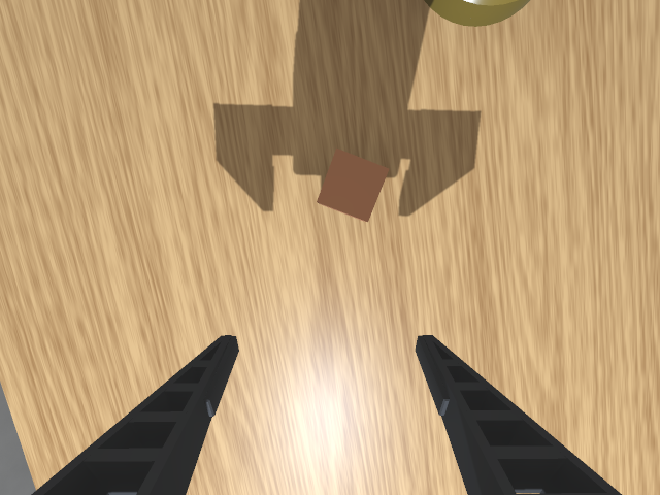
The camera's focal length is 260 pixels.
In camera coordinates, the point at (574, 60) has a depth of 6.7 inches.
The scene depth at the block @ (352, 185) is 5.9 inches.
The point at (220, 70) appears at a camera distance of 6.9 inches.
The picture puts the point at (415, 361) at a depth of 7.8 inches.
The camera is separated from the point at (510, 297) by 7.5 inches.
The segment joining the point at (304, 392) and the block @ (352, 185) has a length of 6.4 inches.
